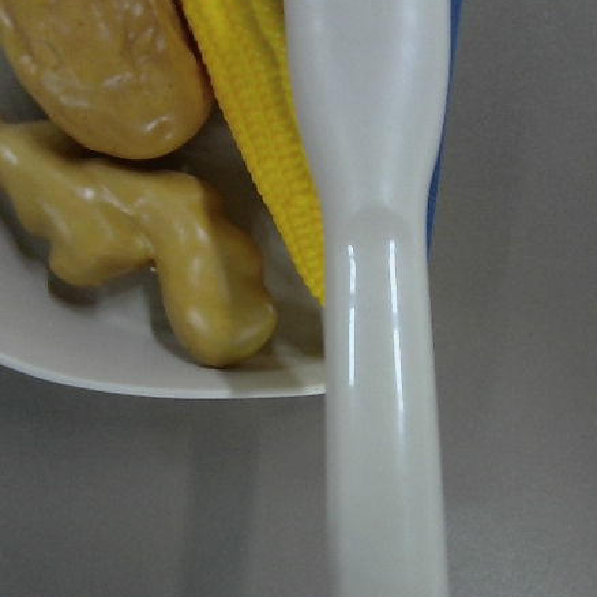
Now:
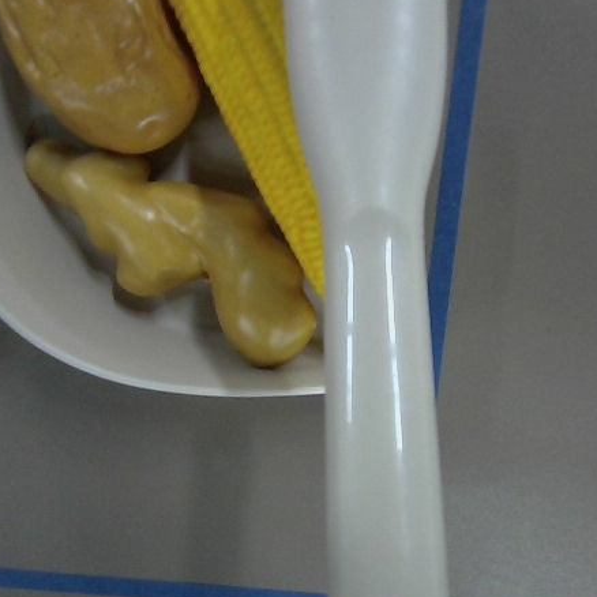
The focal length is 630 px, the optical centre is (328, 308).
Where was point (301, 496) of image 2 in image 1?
[258, 518]
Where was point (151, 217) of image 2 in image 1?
[90, 195]
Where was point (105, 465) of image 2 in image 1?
[35, 481]
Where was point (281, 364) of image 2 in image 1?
[237, 363]
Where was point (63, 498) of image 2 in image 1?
out of view
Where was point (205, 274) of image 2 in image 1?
[151, 262]
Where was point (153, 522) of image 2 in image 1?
[89, 547]
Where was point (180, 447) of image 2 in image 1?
[122, 462]
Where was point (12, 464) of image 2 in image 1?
out of view
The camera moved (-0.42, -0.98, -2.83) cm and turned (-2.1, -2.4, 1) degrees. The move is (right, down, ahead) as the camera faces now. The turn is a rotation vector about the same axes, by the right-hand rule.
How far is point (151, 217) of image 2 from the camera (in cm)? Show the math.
Match in image 1: (90, 195)
Lens distortion: small
Without the rotation = (90, 195) rotated by (2.1, 2.4, -1) degrees = (116, 177)
Disparity in y = 177 - 217 = -40 px
Pixels from centre = 177 - 308 = -131 px
Depth = (focal length · move down - pixels from centre · move ahead) / disparity = (630 · (-0.98) - (-131) · (-2.83)) / (-40) = (-617.4 - 370.73) / (-40) = -988.13 / (-40) = 24.7 cm
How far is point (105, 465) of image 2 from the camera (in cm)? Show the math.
Match in image 1: (35, 481)
Lens distortion: small
Without the rotation = (35, 481) rotated by (2.1, 2.4, -1) degrees = (72, 458)
Disparity in x = 72 - 105 = -33 px
Pixels from centre = 72 - 328 = -256 px
Depth = (focal length · move right - pixels from centre · move ahead) / disparity = (630 · (-0.42) - (-256) · (-2.83)) / (-33) = (-264.6 - 724.48) / (-33) = -989.08 / (-33) = 30.0 cm
